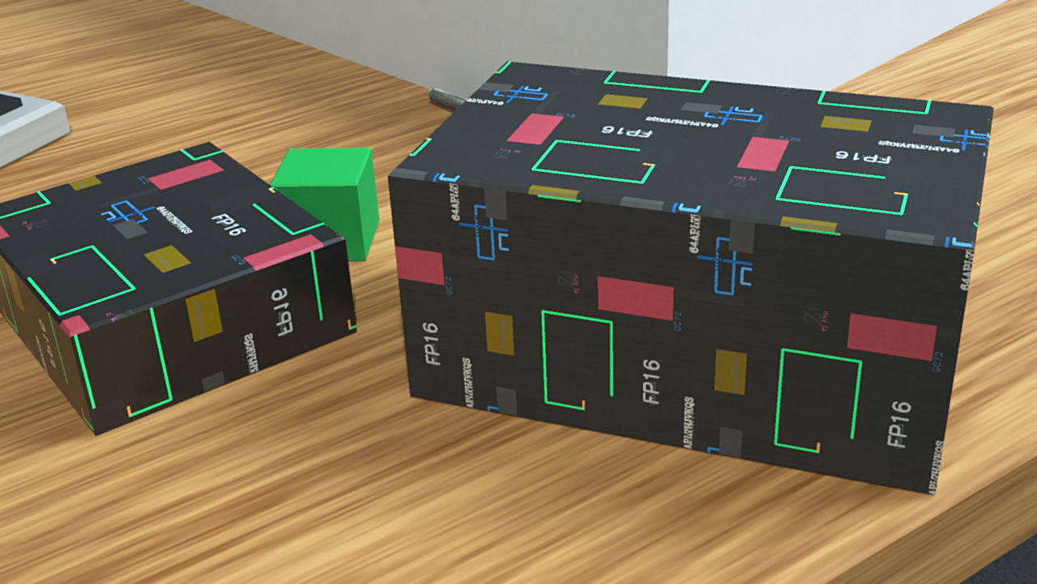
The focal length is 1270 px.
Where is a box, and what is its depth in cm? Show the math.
Location: (697, 264)
Opposite edges: (390, 208), (965, 300)
Size in pixels = √((965 − 390)² + (300 − 208)²) = 582 px
Physical size ≈ 12.1 cm
Distance = focal length × physical size / size in pixels = 1270 × 12.1 / 582 = 26.4 cm
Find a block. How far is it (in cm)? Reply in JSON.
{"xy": [334, 191], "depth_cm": 35.5}
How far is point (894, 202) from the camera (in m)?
0.254
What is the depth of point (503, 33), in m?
0.440
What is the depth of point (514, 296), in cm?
28.1
